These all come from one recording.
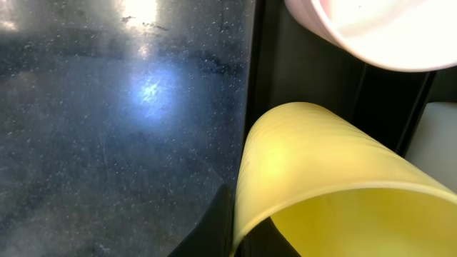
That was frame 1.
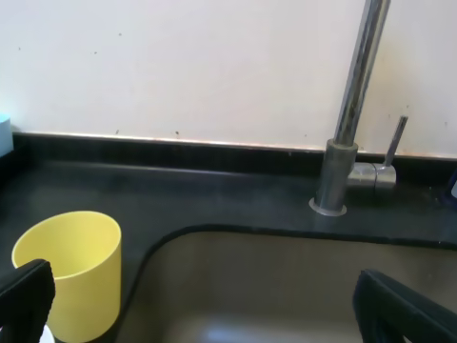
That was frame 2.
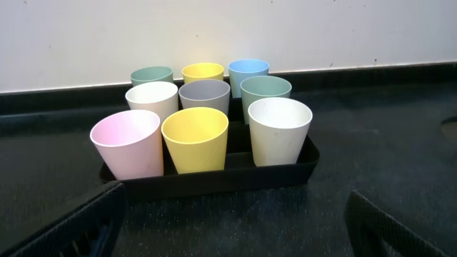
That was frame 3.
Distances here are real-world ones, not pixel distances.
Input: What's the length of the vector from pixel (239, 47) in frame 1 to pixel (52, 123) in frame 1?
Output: 147 millimetres
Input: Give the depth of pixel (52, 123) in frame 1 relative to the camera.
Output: 170 millimetres
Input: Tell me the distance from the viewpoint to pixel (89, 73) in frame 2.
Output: 454 millimetres
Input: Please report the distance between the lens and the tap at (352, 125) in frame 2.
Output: 371 millimetres
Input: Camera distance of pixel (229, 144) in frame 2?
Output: 491 millimetres
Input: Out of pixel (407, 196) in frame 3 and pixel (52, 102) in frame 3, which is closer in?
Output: pixel (407, 196) in frame 3
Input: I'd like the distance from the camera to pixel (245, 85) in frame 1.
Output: 161 millimetres
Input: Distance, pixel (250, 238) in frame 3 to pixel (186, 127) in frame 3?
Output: 147 millimetres
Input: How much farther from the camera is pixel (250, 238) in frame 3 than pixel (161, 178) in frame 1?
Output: 49 millimetres
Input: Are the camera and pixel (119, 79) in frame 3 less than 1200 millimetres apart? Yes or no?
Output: yes
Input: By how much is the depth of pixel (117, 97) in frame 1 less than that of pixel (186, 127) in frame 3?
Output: 127 millimetres
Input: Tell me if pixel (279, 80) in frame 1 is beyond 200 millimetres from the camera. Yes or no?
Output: no
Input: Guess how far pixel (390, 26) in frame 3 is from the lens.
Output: 464 millimetres
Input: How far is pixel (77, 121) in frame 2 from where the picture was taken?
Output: 486 millimetres
